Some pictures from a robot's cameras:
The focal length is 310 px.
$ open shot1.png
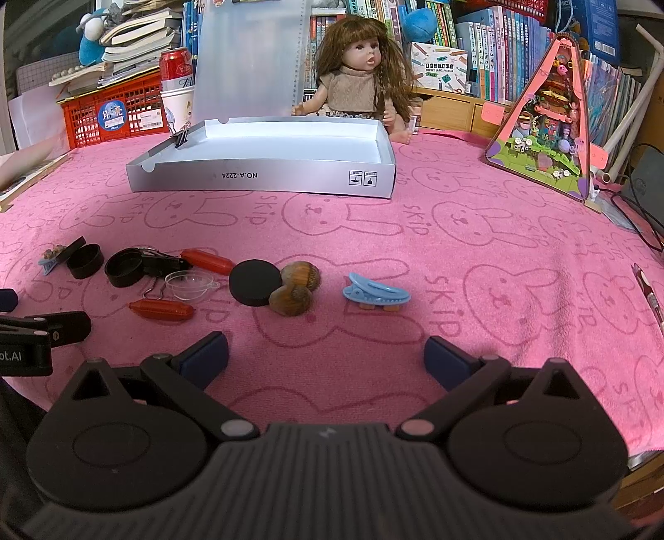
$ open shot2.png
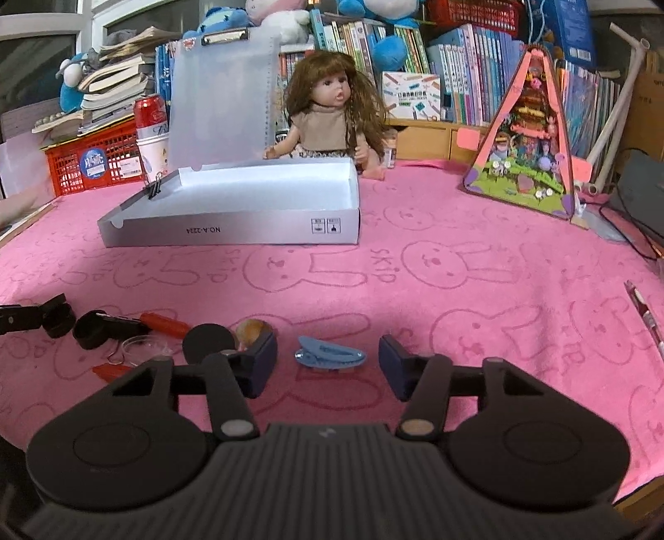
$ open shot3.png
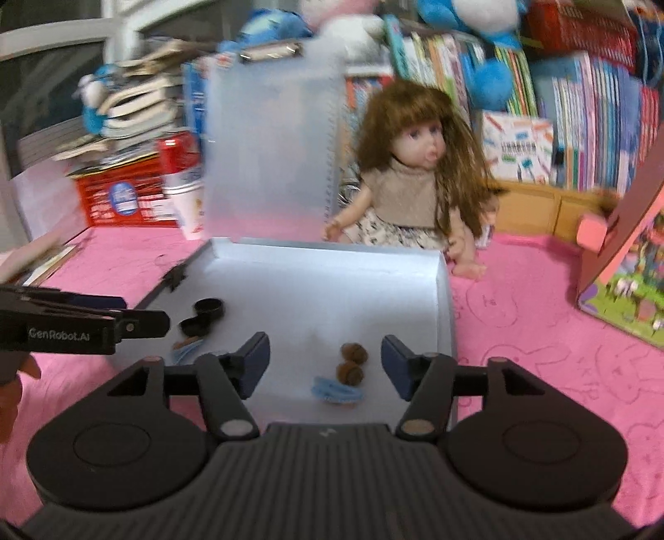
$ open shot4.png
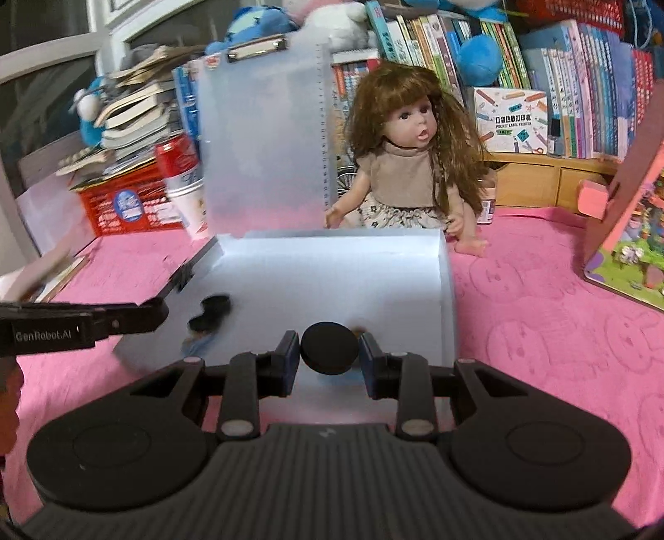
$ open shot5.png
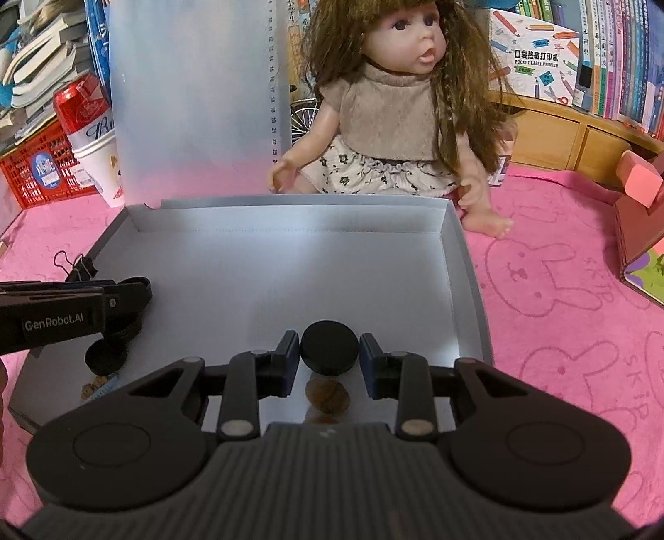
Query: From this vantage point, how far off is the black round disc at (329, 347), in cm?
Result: ~16.7 cm
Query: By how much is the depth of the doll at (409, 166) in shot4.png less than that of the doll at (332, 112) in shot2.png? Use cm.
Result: 12.1 cm
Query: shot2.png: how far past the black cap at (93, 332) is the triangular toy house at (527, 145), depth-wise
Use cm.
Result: ~18.2 cm
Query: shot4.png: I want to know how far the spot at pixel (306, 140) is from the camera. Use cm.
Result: ~40.0 cm
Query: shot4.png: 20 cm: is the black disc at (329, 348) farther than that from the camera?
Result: No
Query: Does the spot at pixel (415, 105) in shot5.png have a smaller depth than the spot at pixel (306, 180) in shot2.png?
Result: Yes
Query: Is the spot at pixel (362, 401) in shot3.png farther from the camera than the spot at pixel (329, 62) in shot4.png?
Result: No
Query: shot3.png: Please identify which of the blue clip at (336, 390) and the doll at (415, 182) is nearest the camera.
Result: The blue clip
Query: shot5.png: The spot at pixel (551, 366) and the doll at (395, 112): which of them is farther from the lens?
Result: The doll at (395, 112)
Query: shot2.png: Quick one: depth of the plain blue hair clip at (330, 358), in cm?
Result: ~16.2 cm
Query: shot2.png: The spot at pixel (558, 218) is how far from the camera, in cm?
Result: ~35.6 cm
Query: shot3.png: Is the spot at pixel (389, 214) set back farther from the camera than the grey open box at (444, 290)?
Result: Yes
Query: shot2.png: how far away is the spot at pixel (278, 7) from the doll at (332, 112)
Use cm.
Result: ~33.1 cm
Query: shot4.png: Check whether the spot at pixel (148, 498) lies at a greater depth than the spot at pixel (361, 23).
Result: No
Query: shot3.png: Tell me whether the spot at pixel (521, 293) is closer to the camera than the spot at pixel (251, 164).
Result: Yes
